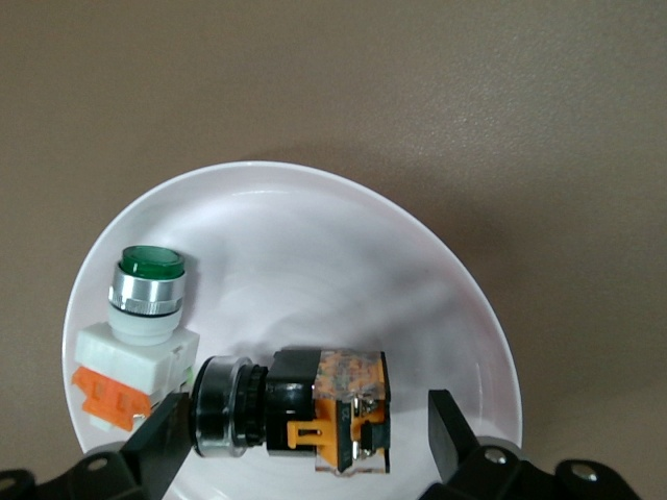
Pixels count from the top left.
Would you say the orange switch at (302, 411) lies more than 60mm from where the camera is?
yes

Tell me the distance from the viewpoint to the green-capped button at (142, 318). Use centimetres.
15.3cm, roughly.

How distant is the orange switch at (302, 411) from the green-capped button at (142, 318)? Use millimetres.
~72mm

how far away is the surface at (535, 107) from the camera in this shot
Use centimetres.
That's 13.4cm.

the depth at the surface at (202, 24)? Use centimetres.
Roughly 15.6cm.

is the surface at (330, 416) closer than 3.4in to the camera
no

